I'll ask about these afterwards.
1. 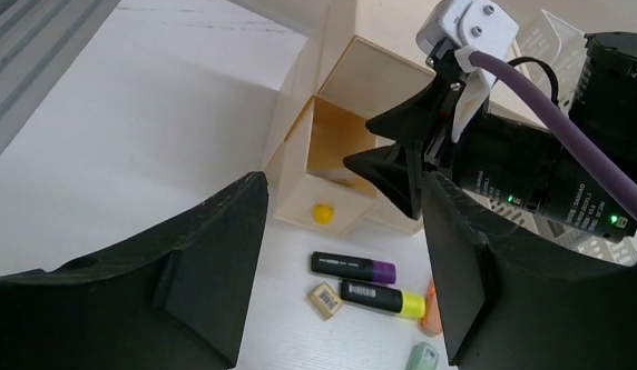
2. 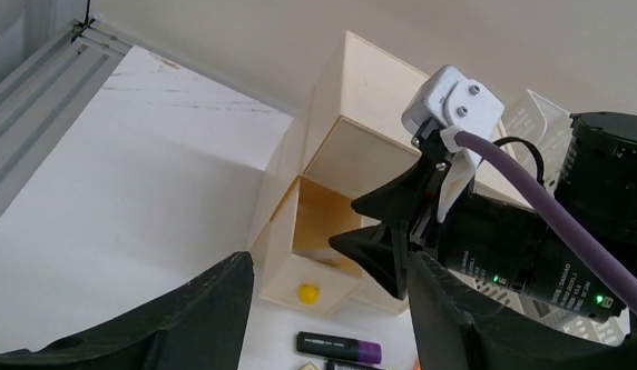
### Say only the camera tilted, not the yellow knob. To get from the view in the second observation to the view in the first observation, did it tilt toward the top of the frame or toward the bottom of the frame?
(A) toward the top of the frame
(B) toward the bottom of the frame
(B) toward the bottom of the frame

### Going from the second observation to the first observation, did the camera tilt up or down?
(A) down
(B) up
(A) down

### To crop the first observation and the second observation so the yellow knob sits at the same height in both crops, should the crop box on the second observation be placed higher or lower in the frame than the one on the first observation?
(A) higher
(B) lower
(B) lower

